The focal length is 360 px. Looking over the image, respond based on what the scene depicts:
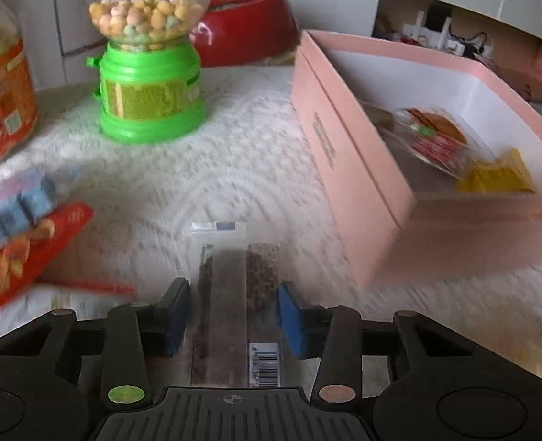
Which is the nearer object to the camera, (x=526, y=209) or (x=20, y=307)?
(x=20, y=307)

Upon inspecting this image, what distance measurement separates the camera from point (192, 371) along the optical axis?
0.138 metres

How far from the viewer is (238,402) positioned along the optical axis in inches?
2.38

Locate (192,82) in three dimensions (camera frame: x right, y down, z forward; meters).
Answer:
(-0.055, -0.098, 0.237)

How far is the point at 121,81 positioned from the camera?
0.695ft

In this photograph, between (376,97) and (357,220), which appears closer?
(357,220)

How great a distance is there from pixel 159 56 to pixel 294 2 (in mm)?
705

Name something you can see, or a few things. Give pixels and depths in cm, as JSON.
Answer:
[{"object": "red packet", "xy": [24, 261], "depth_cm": 13.1}, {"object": "open pink box", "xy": [353, 171], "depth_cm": 18.3}, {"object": "green candy dispenser", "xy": [148, 45], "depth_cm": 20.5}, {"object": "blue packet", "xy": [12, 208], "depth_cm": 14.3}, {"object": "red bowl", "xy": [249, 24], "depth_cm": 46.3}]

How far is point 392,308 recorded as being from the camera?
0.575 ft

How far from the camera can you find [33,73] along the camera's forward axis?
504mm

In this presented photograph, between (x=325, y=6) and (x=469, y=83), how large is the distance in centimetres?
62.5

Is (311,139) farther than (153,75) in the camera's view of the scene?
Yes

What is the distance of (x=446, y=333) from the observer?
85 millimetres

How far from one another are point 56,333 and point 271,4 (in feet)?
1.723

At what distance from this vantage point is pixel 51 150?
22.0 centimetres

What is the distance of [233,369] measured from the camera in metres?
0.138

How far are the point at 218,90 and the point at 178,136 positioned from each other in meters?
0.083

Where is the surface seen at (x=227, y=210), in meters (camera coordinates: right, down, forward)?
(-0.025, -0.006, 0.205)
